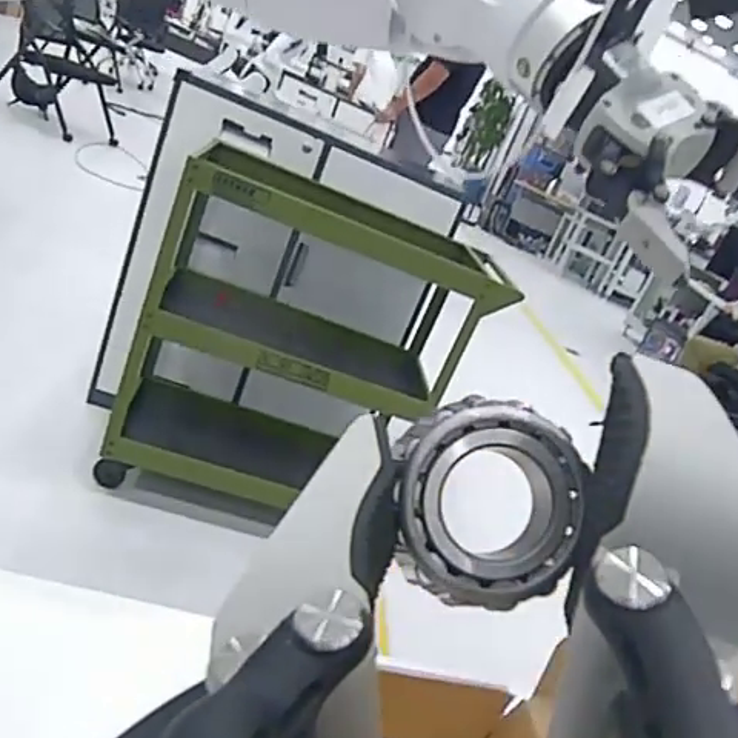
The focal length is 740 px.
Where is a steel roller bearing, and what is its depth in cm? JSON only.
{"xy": [532, 566], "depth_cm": 12.0}
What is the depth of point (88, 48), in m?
4.176
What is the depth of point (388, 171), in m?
1.624
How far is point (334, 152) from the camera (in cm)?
161.2
